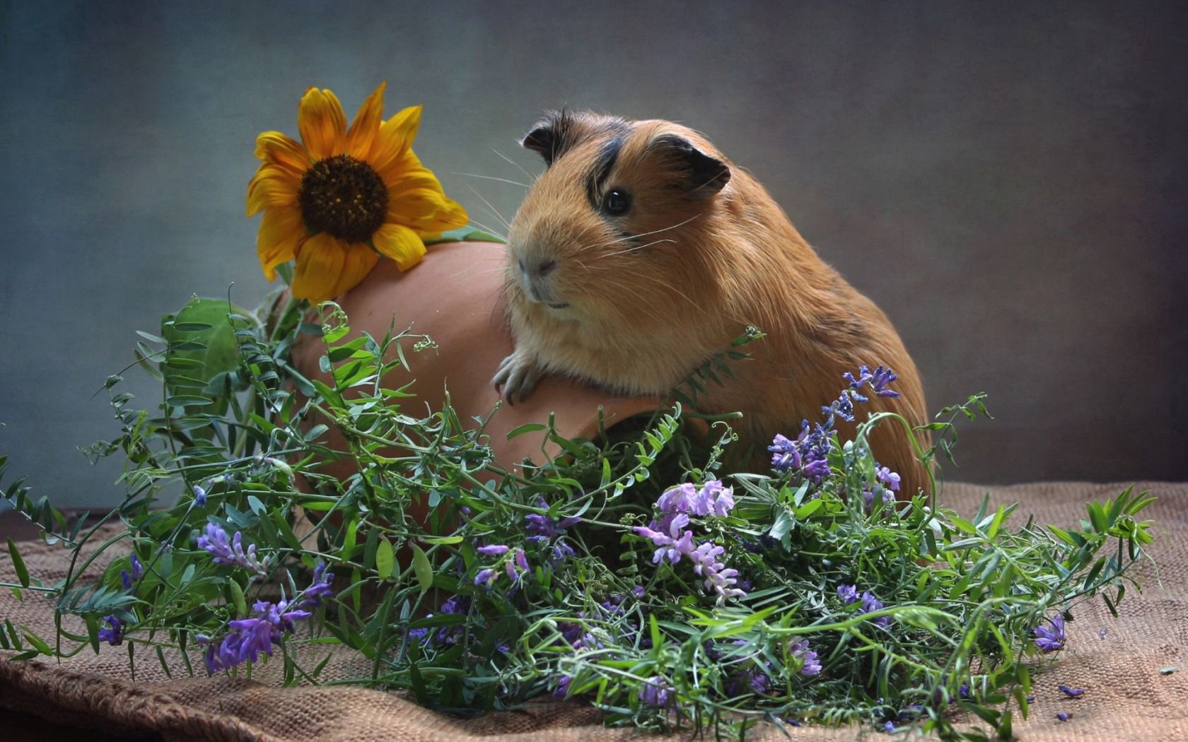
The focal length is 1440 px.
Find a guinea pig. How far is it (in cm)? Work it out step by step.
Location: (688, 286)
Edge pixels: (527, 193), (927, 436)
Size in the image = √((927 − 527)² + (436 − 193)²) = 468 px
Physical size ≈ 19.6 cm
Distance from the camera = focal length × physical size / size in the image = 1440 × 19.6 / 468 = 60.3 cm
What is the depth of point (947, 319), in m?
0.92
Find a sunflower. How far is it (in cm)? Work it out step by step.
Location: (345, 195)
Edge pixels: (257, 251), (418, 124)
Size in the image = √((418 − 257)² + (251 − 124)²) = 205 px
Physical size ≈ 10.0 cm
Distance from the camera = focal length × physical size / size in the image = 1440 × 10.0 / 205 = 70.2 cm
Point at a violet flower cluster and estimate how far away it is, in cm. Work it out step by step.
Location: (264, 626)
Edge pixels: (206, 665), (333, 579)
Size in the image = √((333 − 206)² + (665 − 579)²) = 153 px
Physical size ≈ 5.5 cm
Distance from the camera = focal length × physical size / size in the image = 1440 × 5.5 / 153 = 51.8 cm
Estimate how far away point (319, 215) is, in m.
0.70
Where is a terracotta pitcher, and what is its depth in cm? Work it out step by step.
Location: (464, 349)
Edge pixels: (353, 289), (613, 424)
Size in the image = √((613 − 353)² + (424 − 289)²) = 293 px
Physical size ≈ 13.4 cm
Distance from the camera = focal length × physical size / size in the image = 1440 × 13.4 / 293 = 65.9 cm
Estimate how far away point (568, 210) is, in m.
0.59
